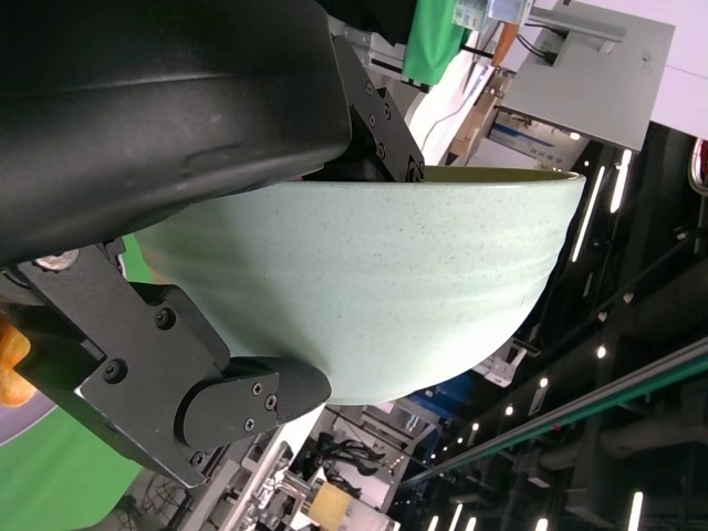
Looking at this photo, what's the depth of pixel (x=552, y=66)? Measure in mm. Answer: Pixel (x=552, y=66) sits about 1168 millimetres away.
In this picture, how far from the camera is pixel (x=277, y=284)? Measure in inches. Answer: That's 4.3 inches.
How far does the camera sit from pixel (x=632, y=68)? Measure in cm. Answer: The camera is 115.2 centimetres from pixel (x=632, y=68).
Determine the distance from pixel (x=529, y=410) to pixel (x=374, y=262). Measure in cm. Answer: Best guess: 728.1 centimetres.
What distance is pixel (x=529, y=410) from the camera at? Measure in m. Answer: Close to 6.555 metres.
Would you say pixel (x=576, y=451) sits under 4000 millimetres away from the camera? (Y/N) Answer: N
